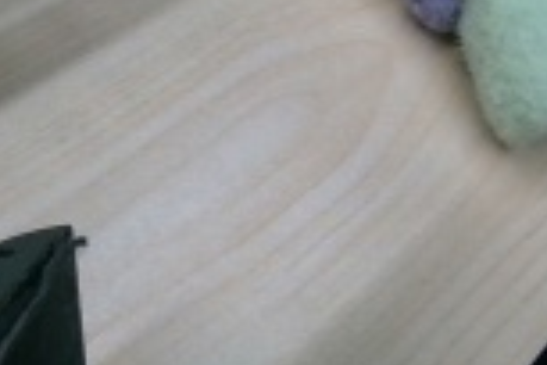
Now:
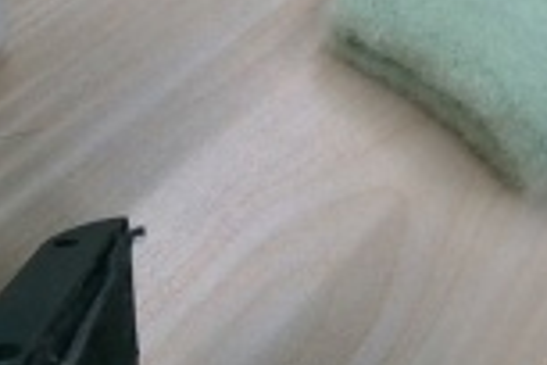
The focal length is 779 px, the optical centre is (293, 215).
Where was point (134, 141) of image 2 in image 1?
out of view
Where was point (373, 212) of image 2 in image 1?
[360, 62]
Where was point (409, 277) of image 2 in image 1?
[389, 118]
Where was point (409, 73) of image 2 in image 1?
out of view
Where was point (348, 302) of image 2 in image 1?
[331, 131]
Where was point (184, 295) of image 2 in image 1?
[178, 105]
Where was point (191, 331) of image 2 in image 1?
[182, 135]
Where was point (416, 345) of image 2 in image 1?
[392, 174]
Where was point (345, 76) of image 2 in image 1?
out of view
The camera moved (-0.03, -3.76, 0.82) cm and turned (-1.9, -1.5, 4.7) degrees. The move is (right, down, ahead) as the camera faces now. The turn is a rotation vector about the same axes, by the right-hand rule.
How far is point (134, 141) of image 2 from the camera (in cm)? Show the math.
Same point in image 1: out of view, so can't triangulate
Depth ≈ 14.9 cm
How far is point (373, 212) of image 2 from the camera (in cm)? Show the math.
Same point in image 1: (360, 62)
Lens distortion: small
With the camera's turn undone = (360, 62) rotated by (1.9, 1.5, -4.7) degrees = (367, 29)
Shift in y = 29 - 212 = -183 px
Pixels from centre = 29 - 215 = -186 px
Depth = (focal length · move down - pixels from centre · move ahead) / shift = (779 · (-3.76) - (-186) · 0.82) / (-183) = (-2929.04 - (-152.52)) / (-183) = -2776.52 / (-183) = 15.2 cm
